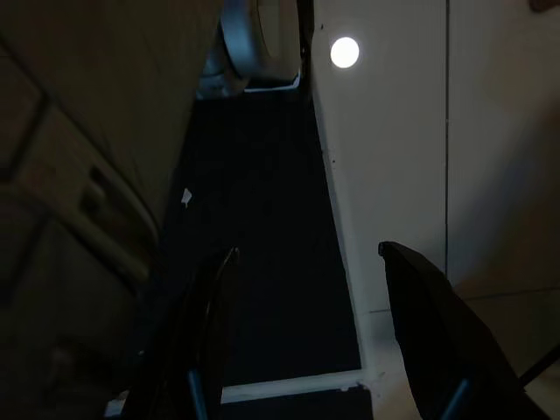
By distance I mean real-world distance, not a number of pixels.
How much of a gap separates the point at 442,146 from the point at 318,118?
0.255 metres

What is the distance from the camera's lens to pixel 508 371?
0.220 feet

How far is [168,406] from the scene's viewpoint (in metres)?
0.065

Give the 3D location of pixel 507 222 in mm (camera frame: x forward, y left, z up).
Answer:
(804, -516, -38)

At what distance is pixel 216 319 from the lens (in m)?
0.081

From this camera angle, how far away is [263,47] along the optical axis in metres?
0.305

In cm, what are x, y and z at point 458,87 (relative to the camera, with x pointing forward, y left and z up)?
(64.2, -32.5, 21.6)

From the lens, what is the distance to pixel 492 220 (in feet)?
2.608

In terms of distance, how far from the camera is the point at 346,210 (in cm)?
71.8

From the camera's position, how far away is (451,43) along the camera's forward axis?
0.612 metres

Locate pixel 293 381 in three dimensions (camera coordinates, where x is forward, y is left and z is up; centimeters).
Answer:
(83.3, -3.1, -41.5)

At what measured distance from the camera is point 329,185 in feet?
2.293

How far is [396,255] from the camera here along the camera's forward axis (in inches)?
3.89

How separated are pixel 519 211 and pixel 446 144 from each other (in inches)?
10.83
